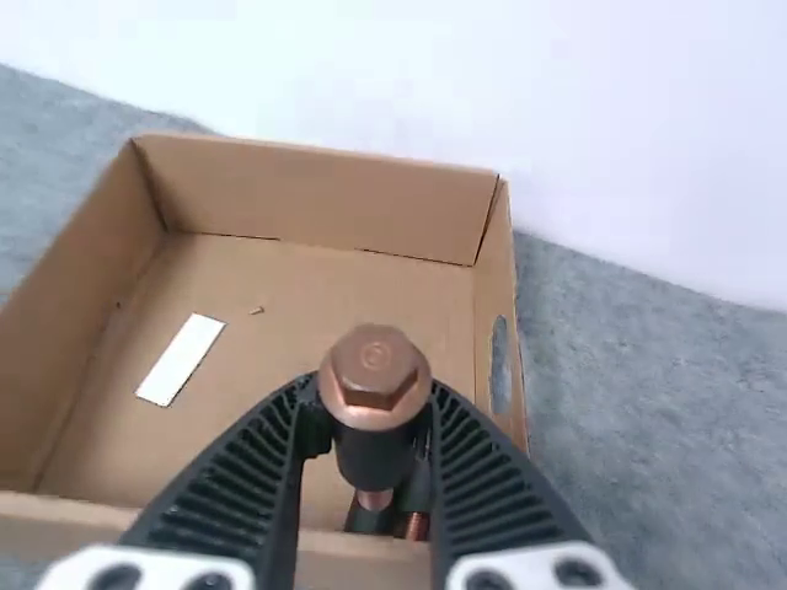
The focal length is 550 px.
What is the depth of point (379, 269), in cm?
32.4
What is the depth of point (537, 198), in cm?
34.4
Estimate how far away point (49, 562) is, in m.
0.21
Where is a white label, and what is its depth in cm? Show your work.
Pixel: (183, 360)
Opposite edges: (150, 402), (209, 317)
Apparent size = √((209 − 150)² + (402 − 317)²) = 103 px
Real size ≈ 5.1 cm
Distance from the camera = focal length × real size / apparent size = 550 × 5.1 / 103 = 27.2 cm
